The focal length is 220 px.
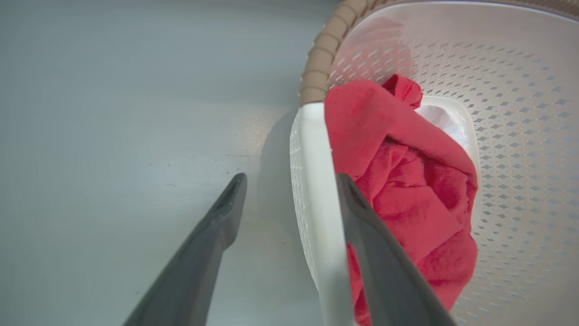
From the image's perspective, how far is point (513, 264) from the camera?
0.210 meters

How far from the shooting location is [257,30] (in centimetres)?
23.0

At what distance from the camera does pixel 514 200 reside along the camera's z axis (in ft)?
0.760

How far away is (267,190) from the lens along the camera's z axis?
8.97 inches

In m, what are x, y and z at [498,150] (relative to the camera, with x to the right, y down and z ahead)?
(0.234, -0.024, 0.239)

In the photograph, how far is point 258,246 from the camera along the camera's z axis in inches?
8.82

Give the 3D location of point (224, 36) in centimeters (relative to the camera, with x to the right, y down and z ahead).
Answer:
(-6.7, -13.8, 22.3)

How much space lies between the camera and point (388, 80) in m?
0.193

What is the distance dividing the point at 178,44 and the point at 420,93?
238 millimetres

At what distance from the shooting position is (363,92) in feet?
0.439

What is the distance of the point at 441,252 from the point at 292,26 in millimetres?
252

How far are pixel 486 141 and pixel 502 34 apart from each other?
130mm

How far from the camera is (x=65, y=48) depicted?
0.189 meters

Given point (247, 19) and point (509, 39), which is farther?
point (247, 19)

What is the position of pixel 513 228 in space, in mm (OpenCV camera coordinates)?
(243, 62, 228)

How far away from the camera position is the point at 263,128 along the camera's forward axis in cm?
22.8

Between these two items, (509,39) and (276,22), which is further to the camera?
(276,22)

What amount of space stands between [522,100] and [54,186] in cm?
44.5

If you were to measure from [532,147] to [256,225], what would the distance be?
0.957ft

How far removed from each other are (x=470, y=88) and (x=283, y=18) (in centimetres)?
21.3
